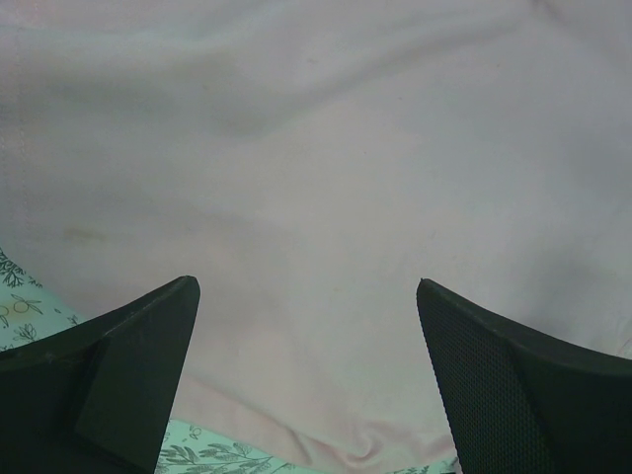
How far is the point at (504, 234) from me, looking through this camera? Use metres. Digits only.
0.317
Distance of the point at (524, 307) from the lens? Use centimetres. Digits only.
35.6
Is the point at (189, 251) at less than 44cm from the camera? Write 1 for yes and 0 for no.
1
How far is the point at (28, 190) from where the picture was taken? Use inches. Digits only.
7.4
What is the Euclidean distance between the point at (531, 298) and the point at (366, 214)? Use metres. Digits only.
0.204
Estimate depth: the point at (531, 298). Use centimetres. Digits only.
35.6
